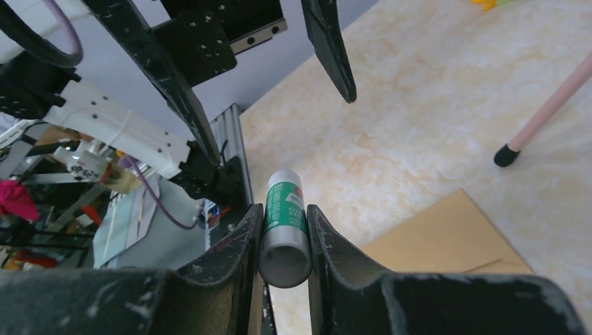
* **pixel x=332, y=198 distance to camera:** 0.49 m
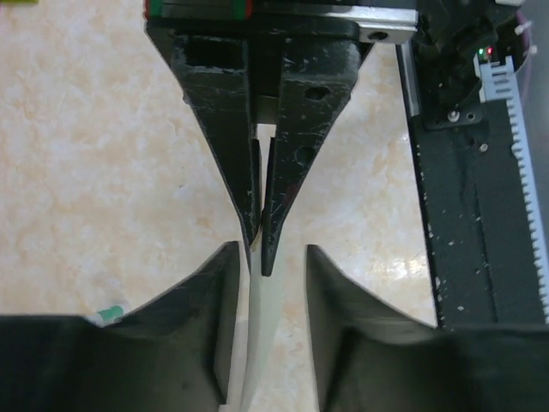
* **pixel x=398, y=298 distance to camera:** 0.46 m
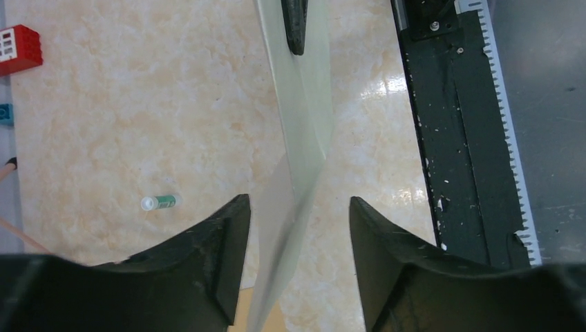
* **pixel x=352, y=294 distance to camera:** 0.45 m
